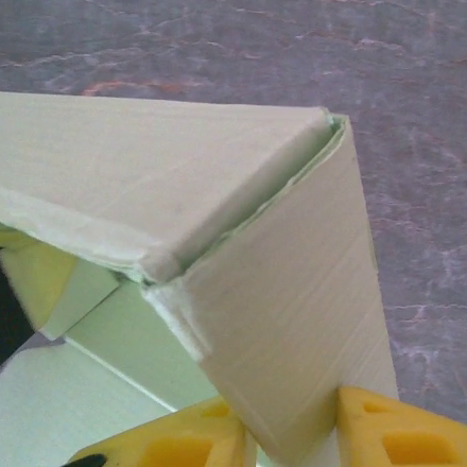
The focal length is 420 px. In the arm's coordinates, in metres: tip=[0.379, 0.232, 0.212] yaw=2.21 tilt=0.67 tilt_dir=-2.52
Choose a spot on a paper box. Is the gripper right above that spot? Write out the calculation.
Paper box: at (270, 296)
Going straight down, the gripper lands at: (295, 405)
Gap right in the image ≈ -0.005 m
Gap up in the image ≈ 0.021 m
Image right, in the arm's axes = (cos(yaw), sin(yaw)) = (cos(2.21), sin(2.21)) = (-0.597, 0.803)
Image up, in the arm's axes = (-sin(yaw), cos(yaw)) = (-0.803, -0.597)
Move = gap right * image right + gap up * image up = -0.005 * (-0.597, 0.803) + 0.021 * (-0.803, -0.597) = (-0.014, -0.017) m
New position = tip + move = (0.379, 0.232) + (-0.014, -0.017) = (0.365, 0.215) m
Length of the move = sqrt((-0.014)^2 + (-0.017)^2) = 0.022 m
Lined up (within 0.02 m)? 0.022 >= 0.02, so no
